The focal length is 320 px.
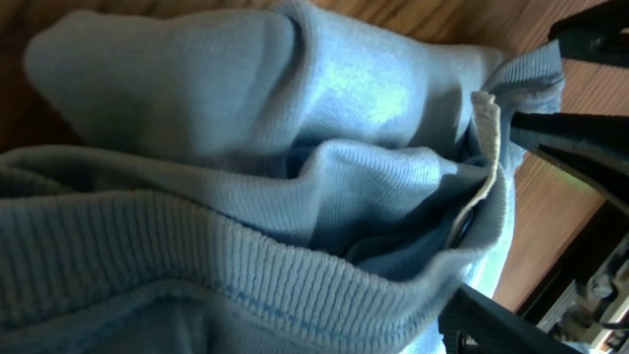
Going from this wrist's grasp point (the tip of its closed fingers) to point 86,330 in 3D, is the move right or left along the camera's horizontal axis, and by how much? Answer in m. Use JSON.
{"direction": "left", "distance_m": 0.041}

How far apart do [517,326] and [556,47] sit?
0.106 metres

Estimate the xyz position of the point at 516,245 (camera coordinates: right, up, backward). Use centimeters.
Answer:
(15.0, -5.0, -23.6)

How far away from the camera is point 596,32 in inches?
4.29

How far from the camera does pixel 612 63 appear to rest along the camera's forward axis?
0.117 meters

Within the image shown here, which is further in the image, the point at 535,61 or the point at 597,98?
the point at 597,98

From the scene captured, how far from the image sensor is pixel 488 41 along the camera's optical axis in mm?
126

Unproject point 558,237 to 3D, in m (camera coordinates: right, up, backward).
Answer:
(0.219, -0.054, -0.284)

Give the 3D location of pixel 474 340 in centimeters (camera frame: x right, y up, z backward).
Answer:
(4.0, -4.1, -8.0)

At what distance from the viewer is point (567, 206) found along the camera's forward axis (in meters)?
0.261

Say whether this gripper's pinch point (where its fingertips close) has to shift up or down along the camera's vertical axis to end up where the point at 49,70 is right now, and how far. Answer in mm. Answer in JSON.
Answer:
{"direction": "up", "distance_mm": 52}

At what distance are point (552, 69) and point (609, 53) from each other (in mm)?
19

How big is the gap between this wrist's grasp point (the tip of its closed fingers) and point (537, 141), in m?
0.091

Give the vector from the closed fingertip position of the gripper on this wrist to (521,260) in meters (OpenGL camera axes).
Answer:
(0.168, -0.033, -0.160)

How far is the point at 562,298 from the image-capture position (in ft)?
1.059

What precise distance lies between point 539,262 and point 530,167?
0.461 feet

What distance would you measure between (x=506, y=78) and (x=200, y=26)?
10.6 cm

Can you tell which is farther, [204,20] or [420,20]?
[420,20]

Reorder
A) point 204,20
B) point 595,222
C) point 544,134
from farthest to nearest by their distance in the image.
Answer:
1. point 595,222
2. point 544,134
3. point 204,20

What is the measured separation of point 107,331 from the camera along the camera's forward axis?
6.2 cm

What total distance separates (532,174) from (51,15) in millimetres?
234

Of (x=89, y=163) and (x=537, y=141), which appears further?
(x=537, y=141)

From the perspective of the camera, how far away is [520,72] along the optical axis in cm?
11.4

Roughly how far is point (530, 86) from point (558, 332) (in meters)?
0.363

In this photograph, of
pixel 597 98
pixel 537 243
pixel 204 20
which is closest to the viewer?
pixel 204 20

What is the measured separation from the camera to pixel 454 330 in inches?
3.48

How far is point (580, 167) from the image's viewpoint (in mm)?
108
